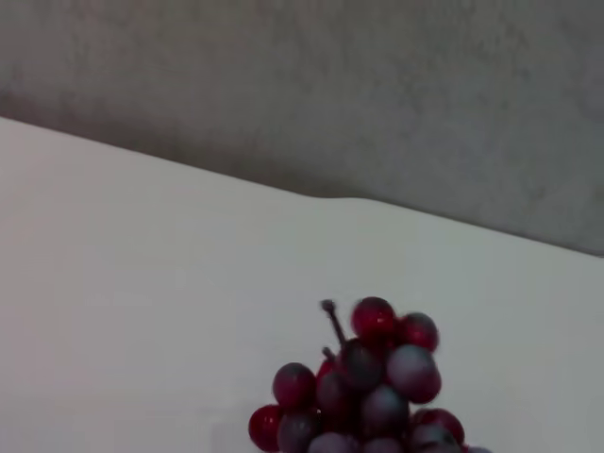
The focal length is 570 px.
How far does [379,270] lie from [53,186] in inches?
10.09

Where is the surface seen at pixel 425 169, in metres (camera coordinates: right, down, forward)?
(0.101, -0.051, 0.496)

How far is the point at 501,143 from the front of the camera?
0.46 meters

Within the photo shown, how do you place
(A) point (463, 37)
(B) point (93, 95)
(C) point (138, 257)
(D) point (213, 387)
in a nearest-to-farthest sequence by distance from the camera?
(D) point (213, 387) → (C) point (138, 257) → (A) point (463, 37) → (B) point (93, 95)

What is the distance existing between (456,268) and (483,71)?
152 millimetres

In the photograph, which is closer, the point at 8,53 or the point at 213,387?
the point at 213,387

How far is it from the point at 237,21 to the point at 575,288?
0.34 meters

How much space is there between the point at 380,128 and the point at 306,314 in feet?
0.64

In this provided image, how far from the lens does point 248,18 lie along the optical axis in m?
0.47

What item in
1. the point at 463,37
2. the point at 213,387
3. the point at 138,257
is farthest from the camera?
the point at 463,37

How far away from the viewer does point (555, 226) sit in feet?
1.61

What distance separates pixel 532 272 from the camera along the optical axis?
1.506 ft

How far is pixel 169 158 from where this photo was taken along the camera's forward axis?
547 millimetres

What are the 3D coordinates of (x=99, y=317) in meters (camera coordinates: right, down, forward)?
(-0.119, 0.051, 0.329)

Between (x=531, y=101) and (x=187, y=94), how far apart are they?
0.29 metres

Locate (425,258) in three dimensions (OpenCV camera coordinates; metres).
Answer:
(0.092, 0.024, 0.449)

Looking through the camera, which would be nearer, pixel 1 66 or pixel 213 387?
pixel 213 387

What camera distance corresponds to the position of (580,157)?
45.0 centimetres

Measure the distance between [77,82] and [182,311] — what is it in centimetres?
29.4

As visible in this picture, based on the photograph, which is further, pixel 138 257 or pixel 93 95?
pixel 93 95

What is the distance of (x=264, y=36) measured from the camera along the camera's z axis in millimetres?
469

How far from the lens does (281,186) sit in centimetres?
53.9

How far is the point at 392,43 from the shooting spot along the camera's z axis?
1.461 ft
